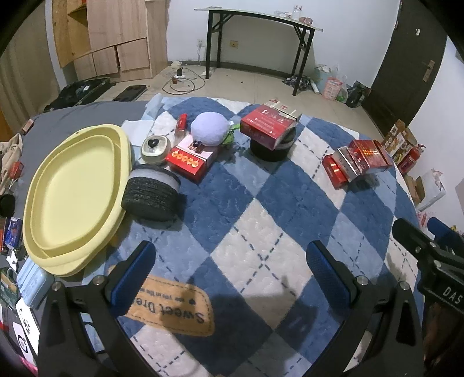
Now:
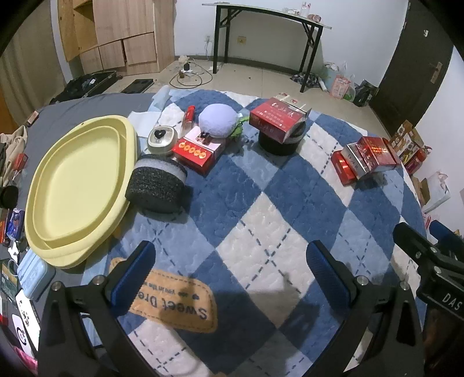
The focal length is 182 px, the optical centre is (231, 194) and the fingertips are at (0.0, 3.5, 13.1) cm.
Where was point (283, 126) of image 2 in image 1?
[273, 133]
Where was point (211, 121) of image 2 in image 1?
[203, 130]
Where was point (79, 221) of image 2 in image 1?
[76, 229]
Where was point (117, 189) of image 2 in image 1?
[112, 198]
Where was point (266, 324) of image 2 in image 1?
[262, 326]
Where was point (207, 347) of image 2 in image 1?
[206, 350]
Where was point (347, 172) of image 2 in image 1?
[338, 175]
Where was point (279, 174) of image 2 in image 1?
[271, 180]
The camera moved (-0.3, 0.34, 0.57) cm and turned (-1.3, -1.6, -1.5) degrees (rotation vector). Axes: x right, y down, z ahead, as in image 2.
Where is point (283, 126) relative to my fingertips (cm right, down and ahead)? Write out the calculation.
Match in image 1: (273, 133)
Lens distortion: small
Corrected for the turn = (273, 133) rotated by (1.3, 1.6, 1.5) degrees = (280, 129)
Parallax in x = 280 - 283 = -3 px, too small to triangulate
Depth ≈ 20.9 cm
Right of the camera ≈ 6.5 cm
Down from the camera ≈ -8.4 cm
Offset = (right, down, depth) - fingertips = (6.5, -8.4, 20.9) - (0.0, 3.5, 13.1) = (6.5, -11.9, 7.8) cm
Is that point where the fingertips would close? no
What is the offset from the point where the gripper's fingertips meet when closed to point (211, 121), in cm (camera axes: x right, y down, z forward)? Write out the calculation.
Match in image 1: (203, 130)
Lens distortion: small
Corrected for the turn = (203, 130) rotated by (1.3, 1.6, 1.5) degrees = (210, 125)
Parallax in y = 125 - 121 = 4 px, too small to triangulate
Depth ≈ 22.9 cm
Right of the camera ≈ -2.7 cm
Down from the camera ≈ -9.7 cm
Offset = (right, down, depth) - fingertips = (-2.7, -9.7, 22.9) - (0.0, 3.5, 13.1) = (-2.7, -13.2, 9.8) cm
Is that point where the fingertips would close? no
